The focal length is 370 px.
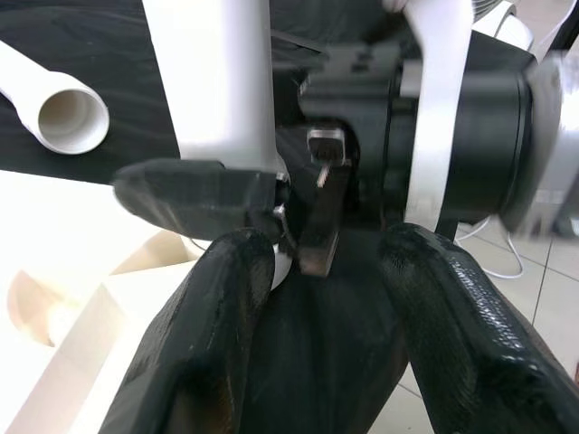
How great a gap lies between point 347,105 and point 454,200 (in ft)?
0.14

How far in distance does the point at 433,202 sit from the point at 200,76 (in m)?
0.08

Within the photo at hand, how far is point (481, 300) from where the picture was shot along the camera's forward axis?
0.201ft

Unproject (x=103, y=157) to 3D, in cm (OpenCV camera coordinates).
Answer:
(-13.1, -3.7, 25.1)

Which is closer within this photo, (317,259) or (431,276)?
(431,276)

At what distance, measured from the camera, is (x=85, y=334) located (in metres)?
0.14

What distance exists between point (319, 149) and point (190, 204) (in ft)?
0.14

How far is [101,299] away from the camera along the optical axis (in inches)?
5.80

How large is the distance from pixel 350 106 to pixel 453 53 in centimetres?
2.9

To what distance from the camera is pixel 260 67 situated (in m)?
0.11

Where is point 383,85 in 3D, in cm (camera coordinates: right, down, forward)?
(2.4, -3.4, 9.9)

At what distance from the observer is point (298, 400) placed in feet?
0.48

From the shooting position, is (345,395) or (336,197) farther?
(345,395)

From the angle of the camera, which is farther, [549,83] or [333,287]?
[333,287]

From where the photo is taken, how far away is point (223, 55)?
108 millimetres

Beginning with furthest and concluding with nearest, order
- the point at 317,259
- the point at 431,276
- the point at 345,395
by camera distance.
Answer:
1. the point at 345,395
2. the point at 317,259
3. the point at 431,276

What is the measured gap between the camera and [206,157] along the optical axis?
4.78 inches

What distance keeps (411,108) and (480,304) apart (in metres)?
0.06

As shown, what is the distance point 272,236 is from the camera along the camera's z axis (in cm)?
10.1

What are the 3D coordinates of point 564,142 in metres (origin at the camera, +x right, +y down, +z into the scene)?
(0.065, -0.016, 0.087)

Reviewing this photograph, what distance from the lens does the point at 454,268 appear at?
6.8 centimetres

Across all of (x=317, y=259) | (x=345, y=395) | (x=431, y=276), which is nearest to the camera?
(x=431, y=276)

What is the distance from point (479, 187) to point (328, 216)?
1.72 inches
